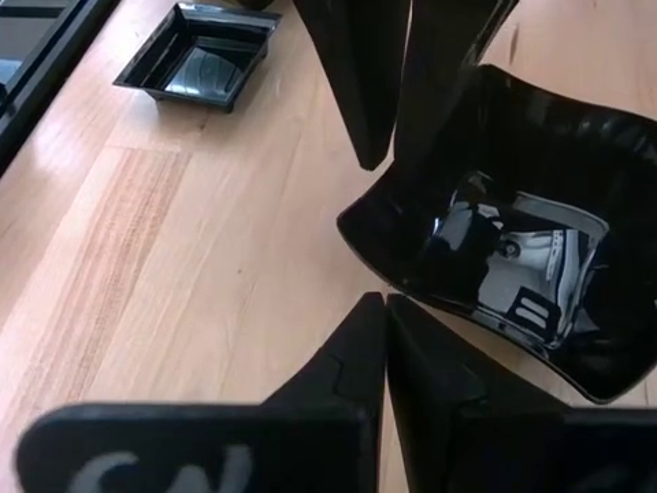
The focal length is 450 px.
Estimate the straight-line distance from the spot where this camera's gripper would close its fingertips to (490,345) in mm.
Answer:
46

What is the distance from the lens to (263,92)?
216mm

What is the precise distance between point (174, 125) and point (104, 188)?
1.70 inches

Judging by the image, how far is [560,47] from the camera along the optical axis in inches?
8.05

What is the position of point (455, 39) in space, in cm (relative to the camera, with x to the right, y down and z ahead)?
(2.8, -4.5, 9.6)

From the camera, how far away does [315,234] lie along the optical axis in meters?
0.172

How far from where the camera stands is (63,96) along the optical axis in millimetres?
237

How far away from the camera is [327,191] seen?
182 millimetres

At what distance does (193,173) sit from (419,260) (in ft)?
0.367

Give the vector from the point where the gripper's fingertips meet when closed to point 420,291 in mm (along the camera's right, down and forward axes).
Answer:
(13, -6, 21)

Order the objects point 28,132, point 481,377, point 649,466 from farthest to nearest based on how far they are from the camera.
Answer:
point 28,132 → point 481,377 → point 649,466

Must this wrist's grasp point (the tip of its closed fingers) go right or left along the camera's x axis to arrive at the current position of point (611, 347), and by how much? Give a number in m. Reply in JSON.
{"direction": "right", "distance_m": 0.061}

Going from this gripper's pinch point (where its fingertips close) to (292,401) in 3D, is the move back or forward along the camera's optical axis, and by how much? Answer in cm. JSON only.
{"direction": "back", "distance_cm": 5.1}

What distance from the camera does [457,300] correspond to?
0.129 meters

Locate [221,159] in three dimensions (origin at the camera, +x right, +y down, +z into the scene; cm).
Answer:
(-4.7, -3.8, 19.8)

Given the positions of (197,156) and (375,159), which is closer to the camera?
(375,159)

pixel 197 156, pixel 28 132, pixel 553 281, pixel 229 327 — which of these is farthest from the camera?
pixel 28 132

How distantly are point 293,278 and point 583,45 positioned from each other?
0.173m

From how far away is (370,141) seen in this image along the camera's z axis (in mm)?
127

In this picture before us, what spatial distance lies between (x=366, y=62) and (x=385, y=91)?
13 mm

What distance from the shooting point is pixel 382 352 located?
75 mm

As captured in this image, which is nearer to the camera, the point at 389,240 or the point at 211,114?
the point at 389,240

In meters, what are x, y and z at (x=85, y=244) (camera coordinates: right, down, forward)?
(-0.100, -0.001, 0.186)

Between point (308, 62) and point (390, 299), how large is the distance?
0.162m

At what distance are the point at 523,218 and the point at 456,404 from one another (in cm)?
9.7

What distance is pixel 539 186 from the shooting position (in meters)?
0.142
